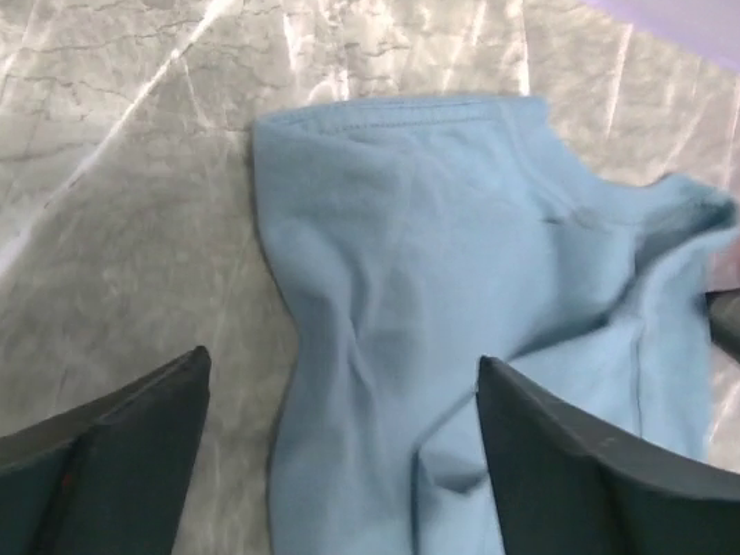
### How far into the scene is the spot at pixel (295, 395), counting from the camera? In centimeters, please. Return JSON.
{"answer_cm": 17.7}

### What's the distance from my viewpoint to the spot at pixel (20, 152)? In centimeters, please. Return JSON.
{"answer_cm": 13.0}

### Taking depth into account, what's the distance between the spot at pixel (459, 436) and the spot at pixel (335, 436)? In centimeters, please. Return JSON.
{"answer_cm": 5.7}

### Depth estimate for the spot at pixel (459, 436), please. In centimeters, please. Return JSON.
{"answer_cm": 21.5}

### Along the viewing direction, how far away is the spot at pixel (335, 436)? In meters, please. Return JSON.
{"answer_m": 0.186}

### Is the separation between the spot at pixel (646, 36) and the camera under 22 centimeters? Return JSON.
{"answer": false}

